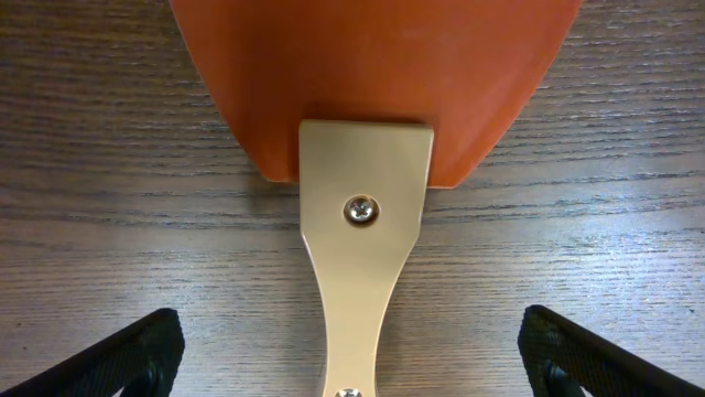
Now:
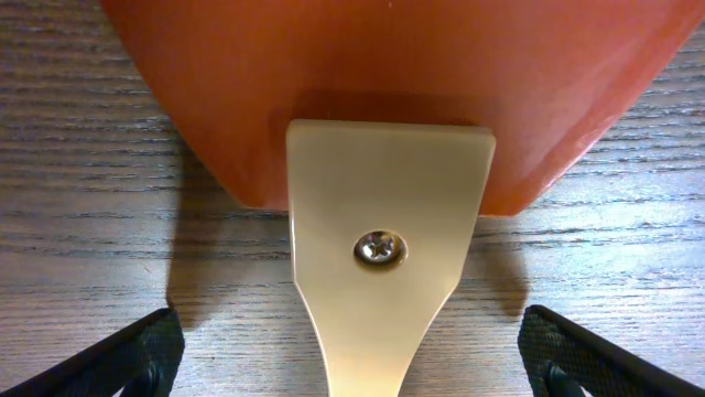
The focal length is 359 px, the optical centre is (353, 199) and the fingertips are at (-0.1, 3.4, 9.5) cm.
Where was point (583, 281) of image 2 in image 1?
[521, 248]
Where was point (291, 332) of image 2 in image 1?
[297, 292]
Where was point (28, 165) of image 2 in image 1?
[114, 156]
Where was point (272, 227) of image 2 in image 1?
[286, 203]
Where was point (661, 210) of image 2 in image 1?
[570, 190]
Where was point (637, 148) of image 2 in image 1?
[544, 143]
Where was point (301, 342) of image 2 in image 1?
[304, 301]
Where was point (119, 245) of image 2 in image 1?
[171, 217]
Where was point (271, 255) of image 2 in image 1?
[283, 226]
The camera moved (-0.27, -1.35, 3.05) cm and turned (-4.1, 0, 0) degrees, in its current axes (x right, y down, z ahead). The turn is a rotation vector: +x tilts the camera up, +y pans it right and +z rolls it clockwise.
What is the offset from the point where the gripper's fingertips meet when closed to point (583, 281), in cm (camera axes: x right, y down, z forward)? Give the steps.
In image 1: (521, 248)
Lens distortion: small
With the camera's turn undone = (521, 248) rotated by (4.1, 0, 0) degrees = (520, 222)
Parallax in x = 520 − 583 = -63 px
Pixels from centre = 520 − 353 = 167 px
Depth = (focal length × move right − pixels from centre × move ahead) ÷ parallax = (359 × (-0.27) − 167 × 3.05) ÷ (-63) = (-96.93 − 509.35) ÷ (-63) = -606.28 ÷ (-63) = 9.6 cm
Right of the camera = (x − centre x) × depth ÷ focal length = (583 − 353) × 9.6 ÷ 359 = 6.2 cm
Down from the camera = (y − centre y) × depth ÷ focal length = (281 − 199) × 9.6 ÷ 359 = 2.2 cm
From the fingertips = (right, down, depth) − fingertips = (6.2, 2.2, 9.6) − (-0.1, 3.4, 9.5) = (6.3, -1.2, 0.1) cm
If I closed now, would that point be between the fingertips? no
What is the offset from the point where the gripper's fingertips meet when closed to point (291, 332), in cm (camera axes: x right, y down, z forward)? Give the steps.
In image 1: (297, 292)
Lens distortion: small
With the camera's turn undone = (297, 292) rotated by (4.1, 0, 0) degrees = (298, 265)
Parallax in y = 265 − 332 = -67 px
Pixels from centre = 265 − 199 = 66 px
Depth = (focal length × move down − pixels from centre × move ahead) ÷ parallax = (359 × (-1.35) − 66 × 3.05) ÷ (-67) = (-484.65 − 201.3) ÷ (-67) = -685.95 ÷ (-67) = 10.2 cm
Right of the camera = (x − centre x) × depth ÷ focal length = (291 − 353) × 10.2 ÷ 359 = -1.8 cm
Down from the camera = (y − centre y) × depth ÷ focal length = (332 − 199) × 10.2 ÷ 359 = 3.8 cm
From the fingertips = (right, down, depth) − fingertips = (-1.8, 3.8, 10.2) − (-0.1, 3.4, 9.5) = (-1.7, 0.4, 0.7) cm
If I closed now, would that point be between the fingertips? yes
